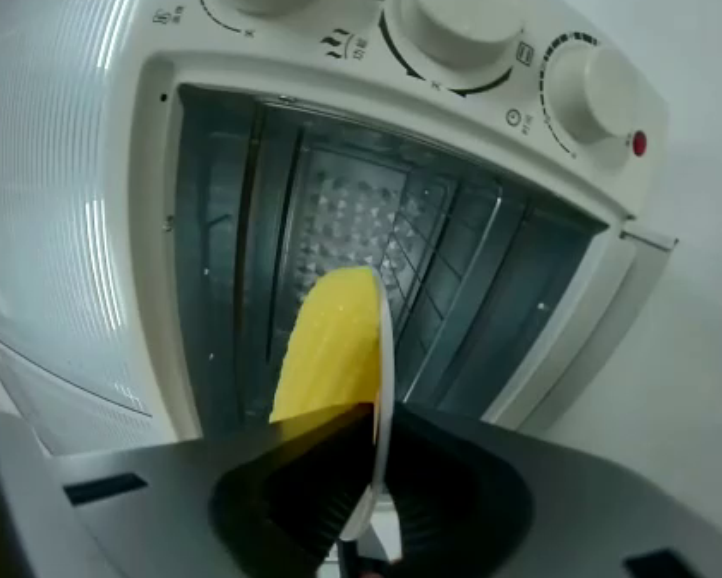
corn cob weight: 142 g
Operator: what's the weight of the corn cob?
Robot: 142 g
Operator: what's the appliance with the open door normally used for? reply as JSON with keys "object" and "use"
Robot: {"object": "toaster oven", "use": "baking, toasting or heating food"}
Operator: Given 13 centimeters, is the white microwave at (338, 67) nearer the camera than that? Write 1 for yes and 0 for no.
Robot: 1
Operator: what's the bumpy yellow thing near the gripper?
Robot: a corn cob
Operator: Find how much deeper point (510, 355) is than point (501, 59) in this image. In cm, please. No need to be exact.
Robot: 12 centimeters
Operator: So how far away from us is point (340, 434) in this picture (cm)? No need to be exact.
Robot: 8 centimeters
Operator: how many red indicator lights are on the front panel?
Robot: There is one red indicator light.
